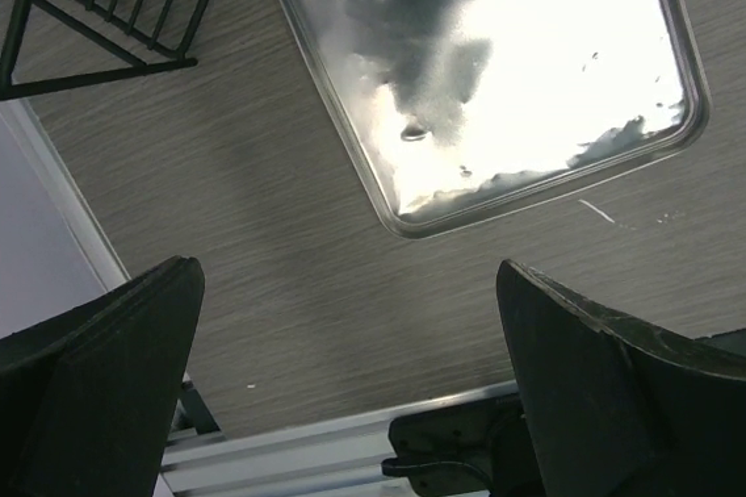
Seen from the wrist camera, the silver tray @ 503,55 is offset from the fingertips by 8.2 cm right.
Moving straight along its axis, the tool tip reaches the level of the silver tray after 15.6 cm.
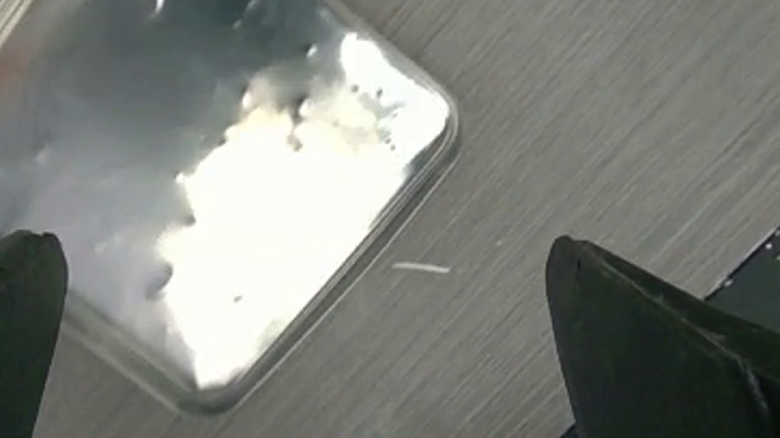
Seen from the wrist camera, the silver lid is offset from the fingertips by 5.5 cm left.
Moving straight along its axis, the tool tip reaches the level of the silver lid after 15.5 cm.
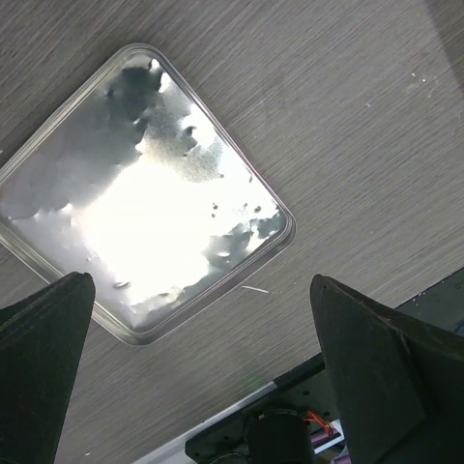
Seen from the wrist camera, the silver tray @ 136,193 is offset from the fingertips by 5.1 cm left.
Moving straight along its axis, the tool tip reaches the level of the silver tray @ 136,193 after 12.7 cm.
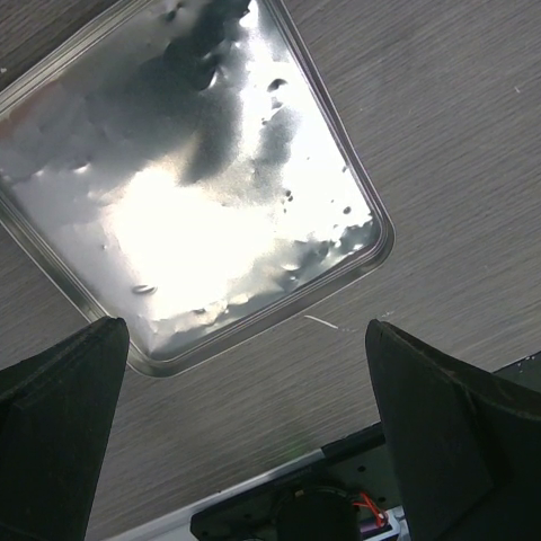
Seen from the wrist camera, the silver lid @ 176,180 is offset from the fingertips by 4.0 cm left.
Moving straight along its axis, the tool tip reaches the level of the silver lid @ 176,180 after 11.5 cm.
